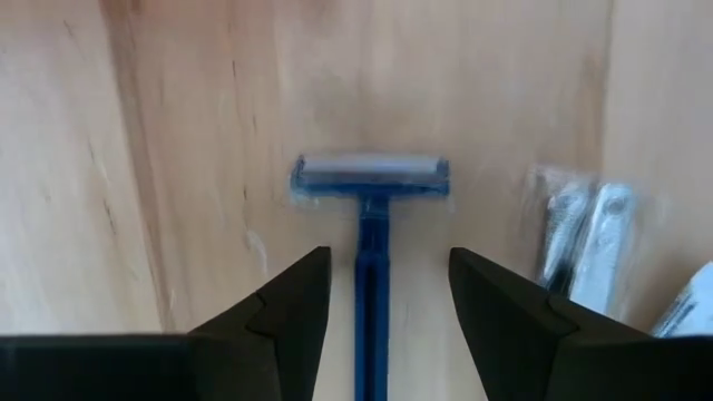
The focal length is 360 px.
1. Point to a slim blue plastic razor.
371,212
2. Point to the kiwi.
I'd need a view that shows the kiwi, and this one doesn't.
